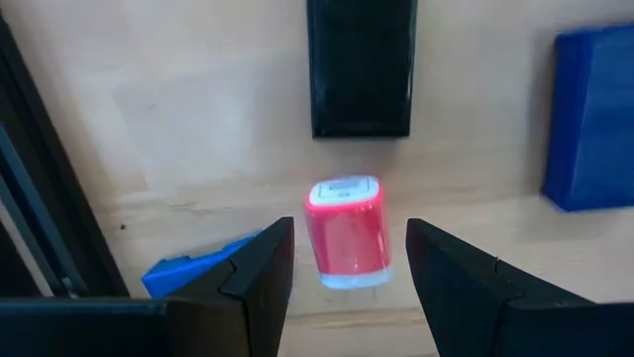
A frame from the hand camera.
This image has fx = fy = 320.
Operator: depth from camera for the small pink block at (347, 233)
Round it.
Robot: approximately 11 cm
